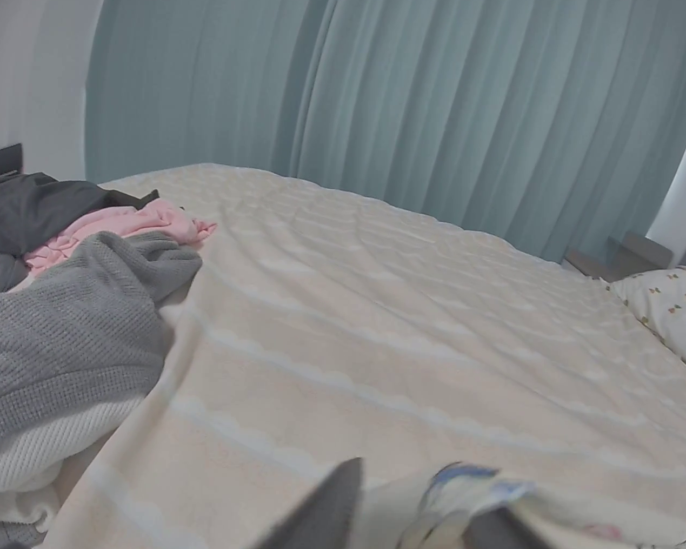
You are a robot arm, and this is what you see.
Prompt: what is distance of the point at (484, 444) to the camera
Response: I'd estimate 16.8 cm.

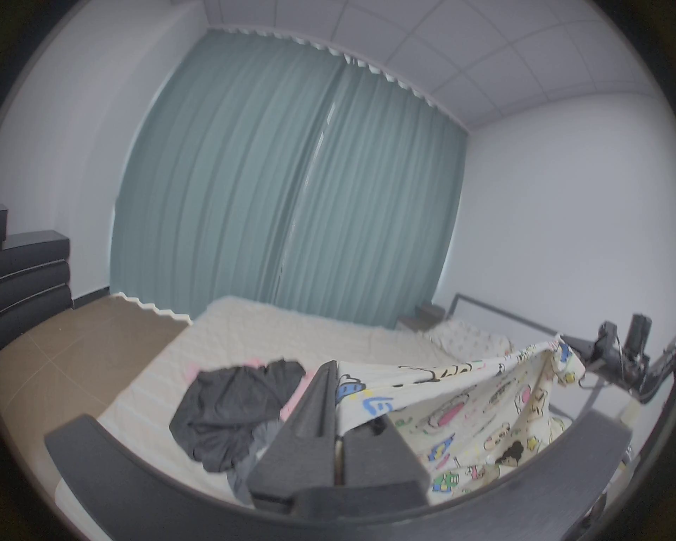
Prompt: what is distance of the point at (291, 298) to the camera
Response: I'd estimate 149.7 cm.

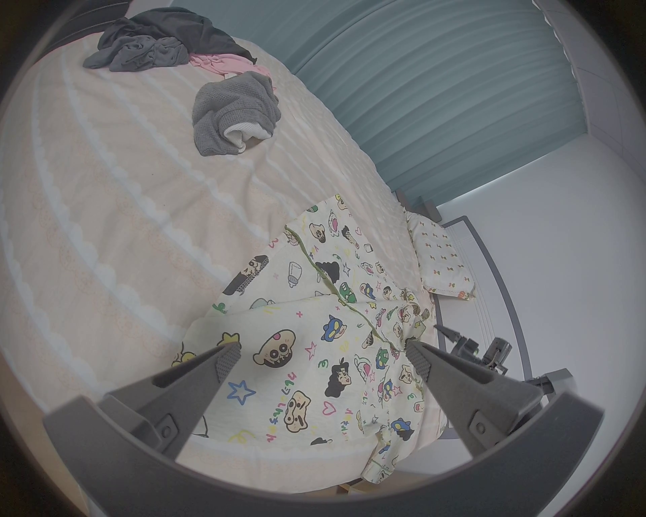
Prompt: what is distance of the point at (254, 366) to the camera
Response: I'd estimate 15.7 cm.

